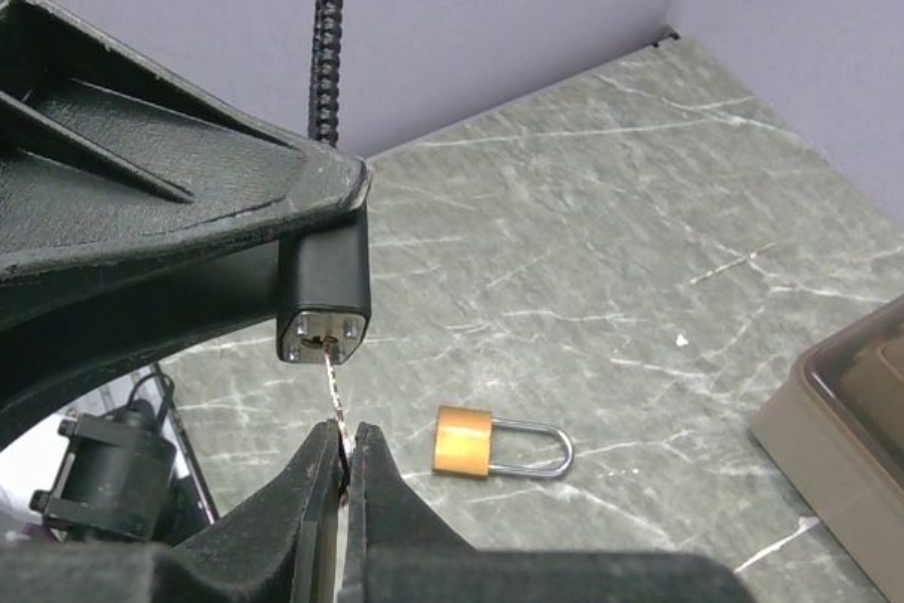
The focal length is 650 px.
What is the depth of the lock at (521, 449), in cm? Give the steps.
True size ≈ 11.7 cm
Edge pixels: (436, 439), (573, 455)
Size in pixels = sqrt((573 - 436)^2 + (455 - 439)^2) = 138 px
Depth = focal length * true size / size in pixels = 650 * 11.7 / 138 = 55.1 cm
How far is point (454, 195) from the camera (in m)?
0.671
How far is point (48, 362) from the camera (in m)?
0.151
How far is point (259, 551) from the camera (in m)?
0.076
